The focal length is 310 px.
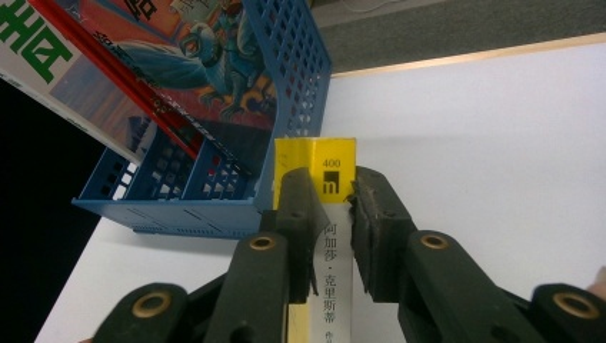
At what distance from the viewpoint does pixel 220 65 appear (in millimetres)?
306

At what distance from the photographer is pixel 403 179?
30.8 cm

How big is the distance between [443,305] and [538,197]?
0.862ft

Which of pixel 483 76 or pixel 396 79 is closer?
pixel 483 76

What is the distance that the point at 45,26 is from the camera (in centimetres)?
27.0

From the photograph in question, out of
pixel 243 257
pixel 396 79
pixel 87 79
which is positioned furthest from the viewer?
pixel 396 79

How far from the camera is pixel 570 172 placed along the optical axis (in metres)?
0.254

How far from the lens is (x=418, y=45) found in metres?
1.311

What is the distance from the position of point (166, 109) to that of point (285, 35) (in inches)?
5.57

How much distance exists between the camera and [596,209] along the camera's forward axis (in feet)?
0.771

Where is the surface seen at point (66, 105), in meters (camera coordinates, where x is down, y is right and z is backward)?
(-0.062, -0.219, -0.286)

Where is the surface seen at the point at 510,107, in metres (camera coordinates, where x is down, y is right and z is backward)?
(-0.063, 0.204, -0.302)

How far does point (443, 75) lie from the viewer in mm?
353

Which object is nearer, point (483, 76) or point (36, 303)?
point (483, 76)

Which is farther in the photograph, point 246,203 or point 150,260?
point 150,260

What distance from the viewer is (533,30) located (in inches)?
44.41

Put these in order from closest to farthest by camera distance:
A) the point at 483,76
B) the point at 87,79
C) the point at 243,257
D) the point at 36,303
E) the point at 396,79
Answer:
1. the point at 243,257
2. the point at 87,79
3. the point at 483,76
4. the point at 396,79
5. the point at 36,303

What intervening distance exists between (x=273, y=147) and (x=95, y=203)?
21.4cm

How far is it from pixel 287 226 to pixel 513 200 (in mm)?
260

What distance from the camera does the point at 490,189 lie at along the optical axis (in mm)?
271

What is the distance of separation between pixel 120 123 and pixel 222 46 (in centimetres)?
13.9

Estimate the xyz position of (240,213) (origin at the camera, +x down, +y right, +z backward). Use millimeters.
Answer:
(36, -53, -269)

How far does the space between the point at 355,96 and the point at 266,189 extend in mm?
190
